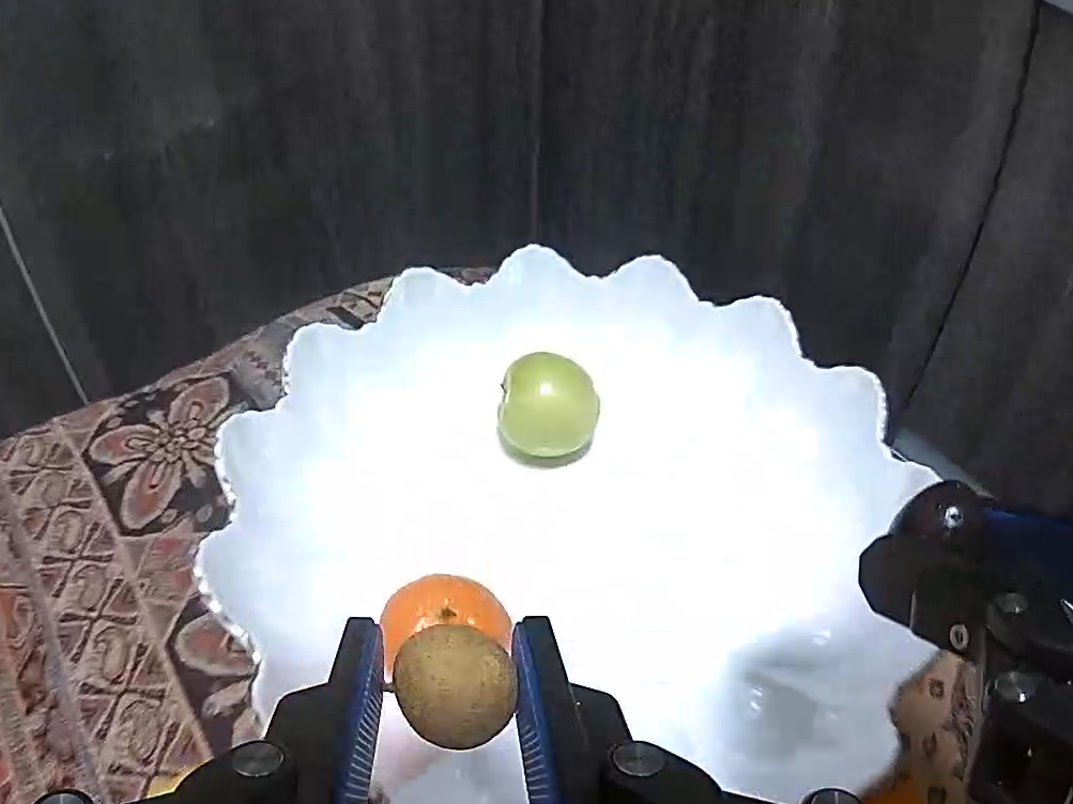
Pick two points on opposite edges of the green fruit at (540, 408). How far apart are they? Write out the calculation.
Real size ≈ 4.5 cm
Opposite edges: (499, 402), (598, 417)
Size in pixels = √((598 − 499)² + (417 − 402)²) = 100 px
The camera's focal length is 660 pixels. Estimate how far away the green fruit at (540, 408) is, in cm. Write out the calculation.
Depth = focal length × real size ÷ size in pixels = 660 × 4.5 ÷ 100 = 29.7 cm
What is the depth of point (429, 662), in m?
0.111
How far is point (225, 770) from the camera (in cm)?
7.2
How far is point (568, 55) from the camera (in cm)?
46.3
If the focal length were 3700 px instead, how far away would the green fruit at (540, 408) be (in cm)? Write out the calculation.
Depth = focal length × real size ÷ size in pixels = 3700 × 4.5 ÷ 100 = 166.5 cm
